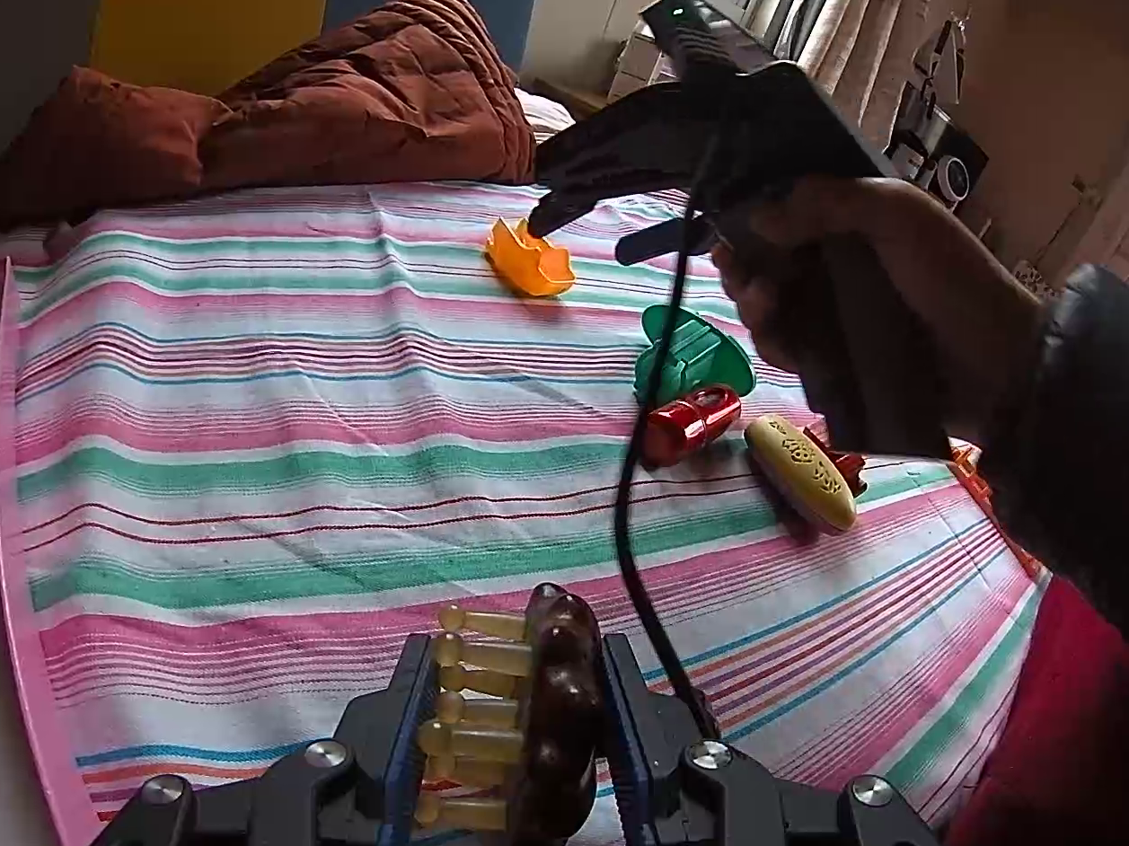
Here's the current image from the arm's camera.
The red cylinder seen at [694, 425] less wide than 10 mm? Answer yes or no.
no

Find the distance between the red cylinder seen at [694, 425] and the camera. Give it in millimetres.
about 234 mm

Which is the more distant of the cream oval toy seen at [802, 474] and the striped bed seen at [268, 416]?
the cream oval toy

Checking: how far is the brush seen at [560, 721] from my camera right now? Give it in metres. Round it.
about 0.09 m

